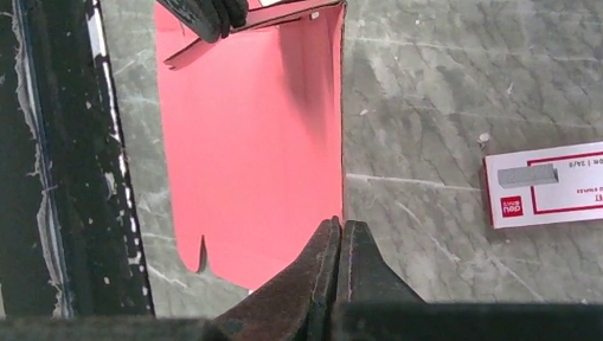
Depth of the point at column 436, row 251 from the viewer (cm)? approximately 27.2 cm
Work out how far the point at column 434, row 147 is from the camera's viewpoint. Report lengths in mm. approximately 276 mm
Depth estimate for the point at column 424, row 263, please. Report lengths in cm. approximately 27.5 cm
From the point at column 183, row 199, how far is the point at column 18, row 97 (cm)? approximately 15.4 cm
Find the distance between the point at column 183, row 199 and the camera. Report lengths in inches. approximately 12.9 in
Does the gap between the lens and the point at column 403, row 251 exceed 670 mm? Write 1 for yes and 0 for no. 0
